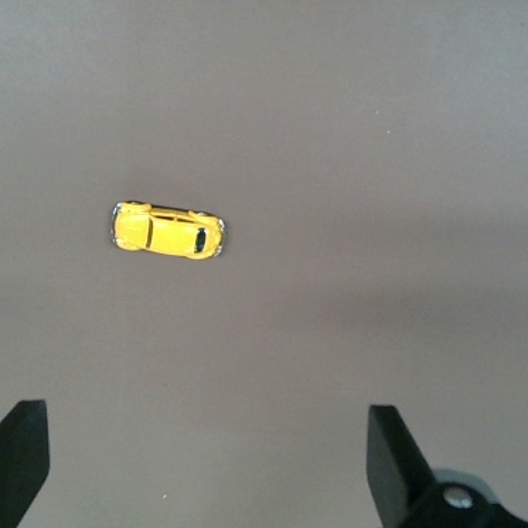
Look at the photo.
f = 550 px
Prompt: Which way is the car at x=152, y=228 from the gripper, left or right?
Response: left

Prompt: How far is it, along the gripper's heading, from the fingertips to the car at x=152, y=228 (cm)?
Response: 37.0 cm

